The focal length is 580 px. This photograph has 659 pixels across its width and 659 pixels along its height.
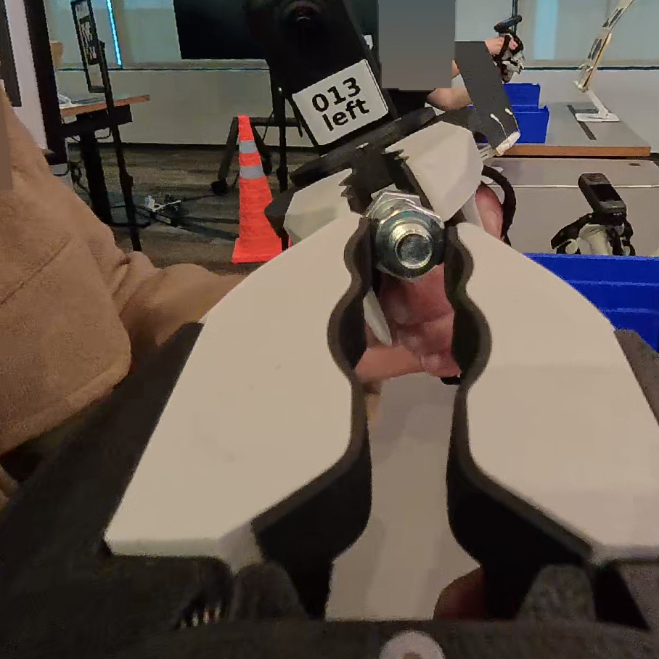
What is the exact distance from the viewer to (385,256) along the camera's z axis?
0.431 feet

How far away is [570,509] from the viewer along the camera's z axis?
67mm

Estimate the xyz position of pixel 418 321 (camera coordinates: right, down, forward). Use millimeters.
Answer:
(39, -5, 249)

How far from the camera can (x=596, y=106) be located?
2.47m

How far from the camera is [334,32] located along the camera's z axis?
0.25 metres

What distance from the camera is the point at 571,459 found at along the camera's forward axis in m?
0.07

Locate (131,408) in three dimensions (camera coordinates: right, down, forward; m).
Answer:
(-0.026, 0.010, 0.086)

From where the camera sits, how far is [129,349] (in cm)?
36.7

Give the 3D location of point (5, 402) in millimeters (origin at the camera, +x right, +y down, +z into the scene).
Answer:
(-153, 32, 315)

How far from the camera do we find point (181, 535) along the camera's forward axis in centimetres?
7.1

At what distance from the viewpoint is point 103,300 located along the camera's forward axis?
0.36 meters

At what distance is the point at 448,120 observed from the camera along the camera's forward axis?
229 mm
